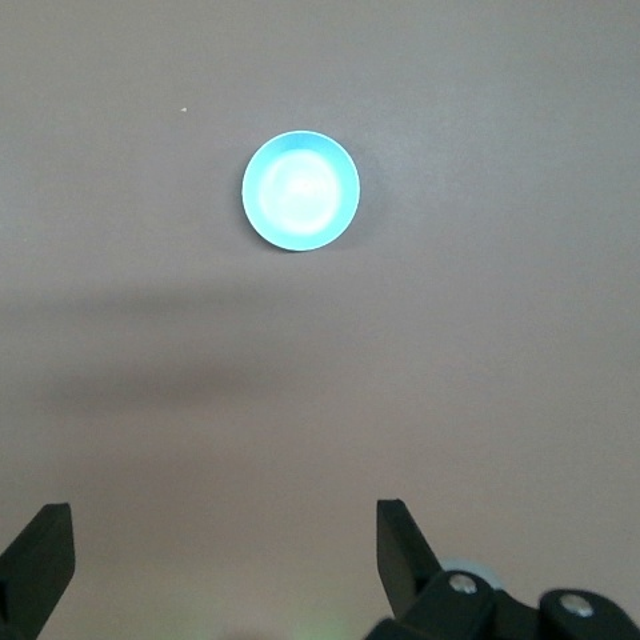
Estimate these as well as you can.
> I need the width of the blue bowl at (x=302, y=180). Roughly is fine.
Close to 124mm.
